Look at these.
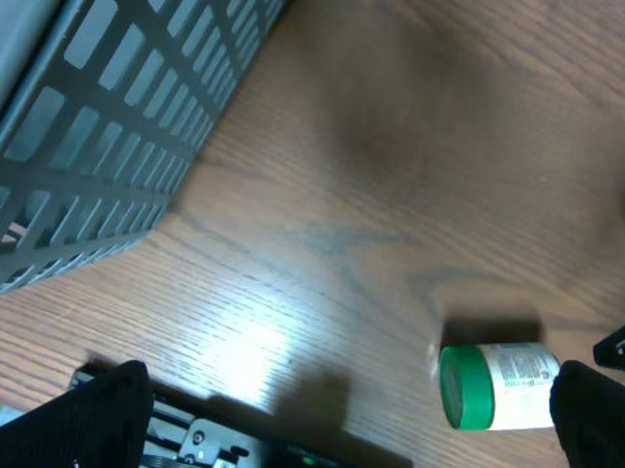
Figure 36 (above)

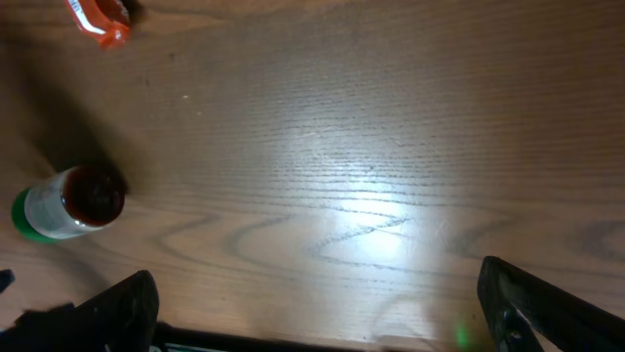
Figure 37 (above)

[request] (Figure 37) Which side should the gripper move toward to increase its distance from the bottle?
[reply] right
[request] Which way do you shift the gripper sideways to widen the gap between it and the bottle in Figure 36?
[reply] left
